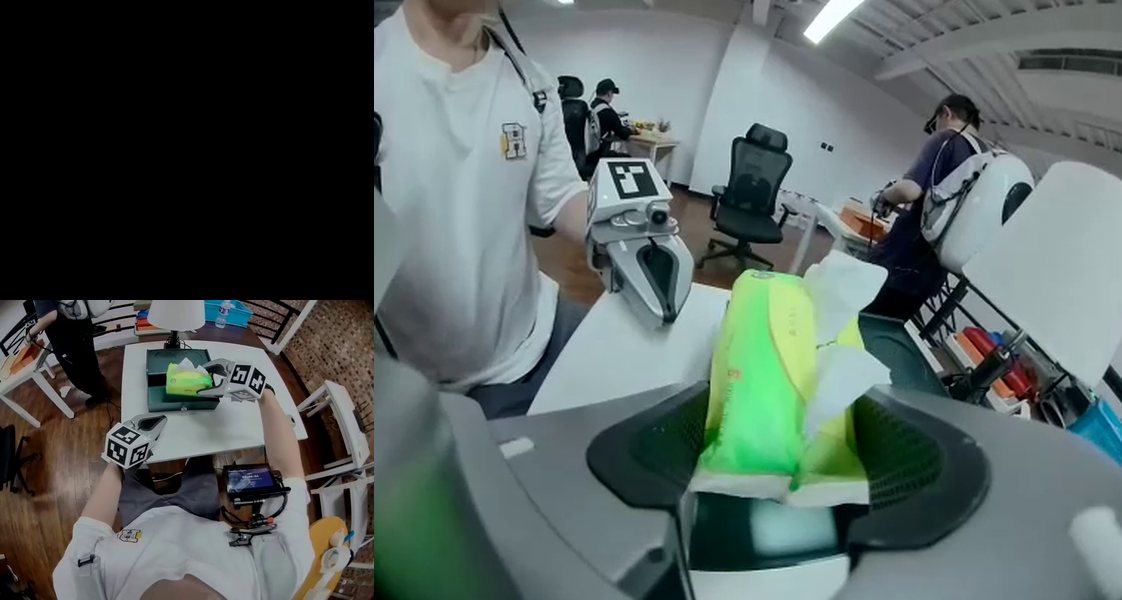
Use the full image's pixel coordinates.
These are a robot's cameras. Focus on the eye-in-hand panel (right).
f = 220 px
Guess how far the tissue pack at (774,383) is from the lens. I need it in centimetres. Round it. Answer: Around 9 centimetres.
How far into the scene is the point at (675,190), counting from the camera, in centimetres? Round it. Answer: Around 316 centimetres.
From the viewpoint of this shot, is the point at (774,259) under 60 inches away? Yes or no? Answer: No.
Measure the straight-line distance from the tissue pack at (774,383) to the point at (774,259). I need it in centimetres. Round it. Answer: Around 231 centimetres.
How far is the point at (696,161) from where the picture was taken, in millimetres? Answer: Around 2837 millimetres.
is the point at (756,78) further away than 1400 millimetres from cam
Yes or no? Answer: Yes.
